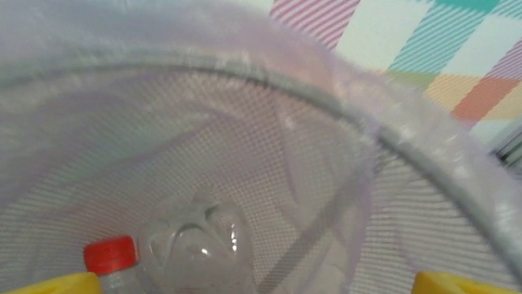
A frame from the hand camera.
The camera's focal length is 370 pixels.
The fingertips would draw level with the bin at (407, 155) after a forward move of 0.075 meters.
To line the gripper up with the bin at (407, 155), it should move 0.067 meters to the right and 0.002 meters up.
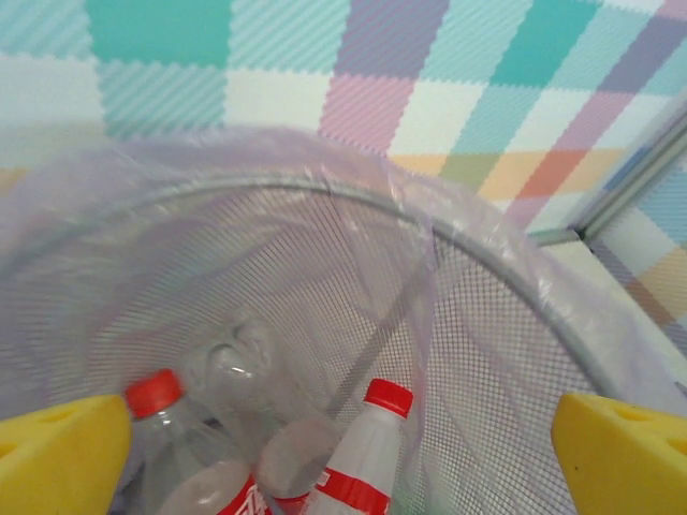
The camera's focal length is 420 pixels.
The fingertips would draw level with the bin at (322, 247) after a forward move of 0.135 meters.
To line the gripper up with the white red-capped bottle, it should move 0.019 meters to the right and 0.141 meters down.
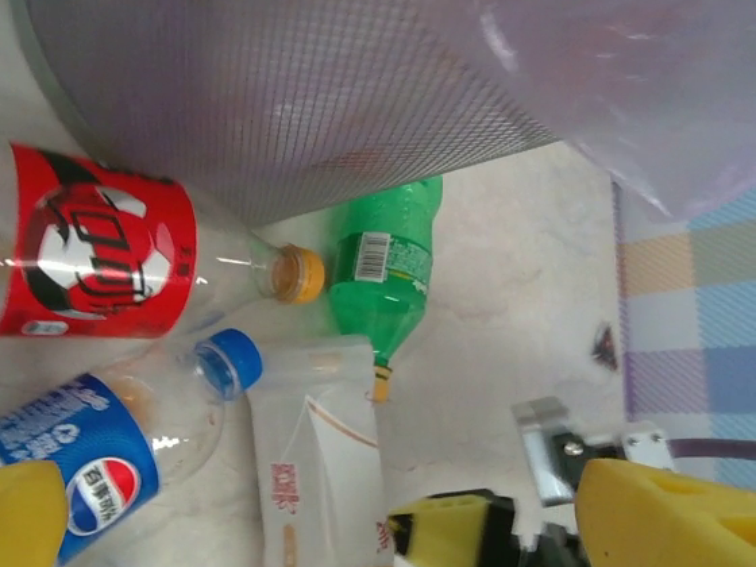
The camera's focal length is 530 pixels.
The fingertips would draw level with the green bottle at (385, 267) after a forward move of 0.219 meters.
